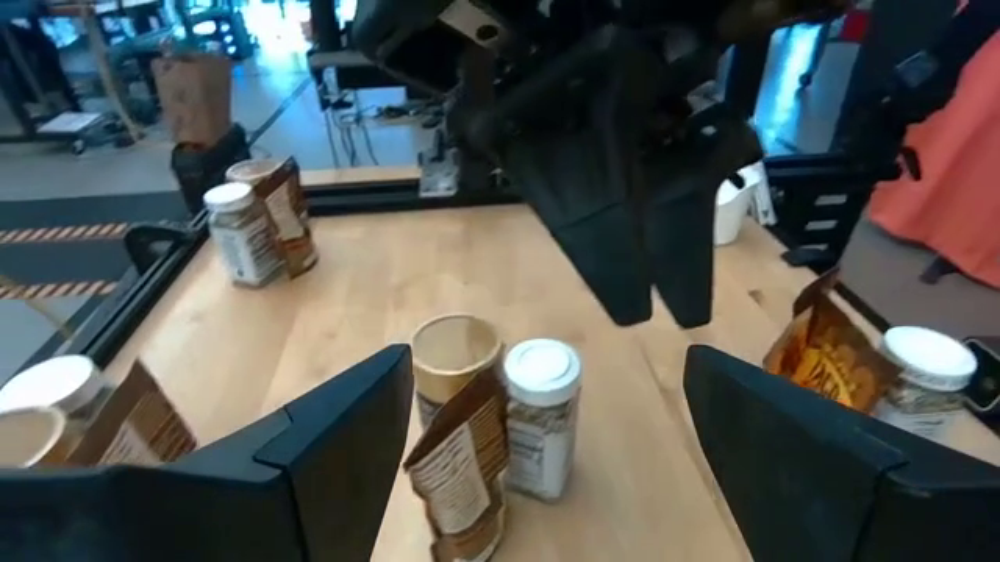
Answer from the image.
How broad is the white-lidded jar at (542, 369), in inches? 1.6 in
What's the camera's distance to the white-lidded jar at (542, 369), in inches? 11.5 in
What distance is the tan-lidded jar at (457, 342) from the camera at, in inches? 12.5 in
